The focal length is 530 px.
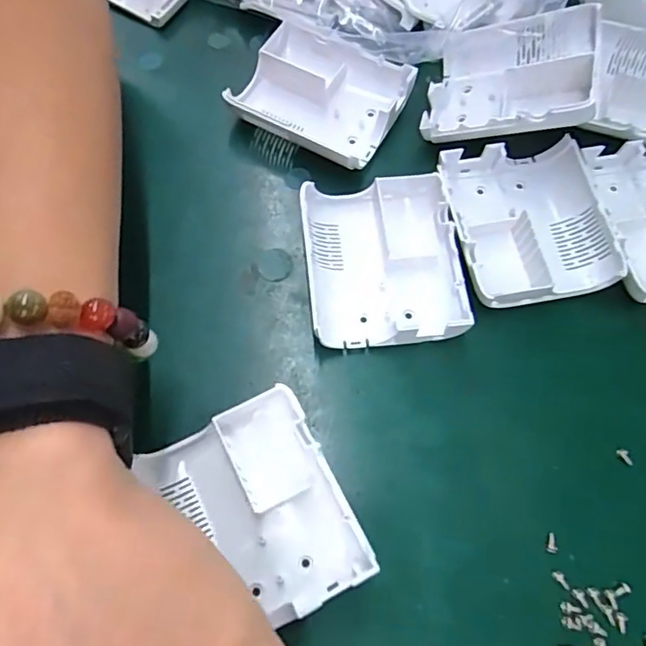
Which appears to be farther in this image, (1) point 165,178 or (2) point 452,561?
(1) point 165,178

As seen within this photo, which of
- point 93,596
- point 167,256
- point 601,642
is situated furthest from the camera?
point 167,256

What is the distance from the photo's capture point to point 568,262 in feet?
0.85

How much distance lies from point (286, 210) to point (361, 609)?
180mm

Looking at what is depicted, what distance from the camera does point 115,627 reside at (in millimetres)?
134

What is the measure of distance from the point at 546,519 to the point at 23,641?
18.4 cm

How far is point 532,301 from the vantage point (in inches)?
9.70

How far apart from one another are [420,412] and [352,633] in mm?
90

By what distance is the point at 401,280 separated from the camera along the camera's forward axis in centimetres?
24.8

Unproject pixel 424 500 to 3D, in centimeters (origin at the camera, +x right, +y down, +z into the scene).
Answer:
(4.2, 7.3, 21.7)

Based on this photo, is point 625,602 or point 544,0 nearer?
point 625,602

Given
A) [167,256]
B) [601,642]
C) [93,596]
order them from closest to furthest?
[93,596], [601,642], [167,256]

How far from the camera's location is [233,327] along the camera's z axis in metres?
0.24

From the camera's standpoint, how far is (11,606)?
0.425ft

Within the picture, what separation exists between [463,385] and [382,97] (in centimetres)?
15.7

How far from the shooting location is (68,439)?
5.41 inches

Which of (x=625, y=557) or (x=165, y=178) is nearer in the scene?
(x=625, y=557)

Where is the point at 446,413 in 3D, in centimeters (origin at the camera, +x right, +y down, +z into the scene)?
(5.3, 3.9, 23.1)

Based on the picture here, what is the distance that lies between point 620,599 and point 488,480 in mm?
63

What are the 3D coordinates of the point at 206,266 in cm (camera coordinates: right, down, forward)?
(-5.5, -2.7, 25.2)

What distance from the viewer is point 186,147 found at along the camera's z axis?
0.28 meters

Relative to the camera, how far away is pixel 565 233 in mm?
260

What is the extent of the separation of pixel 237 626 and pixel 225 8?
0.32 meters
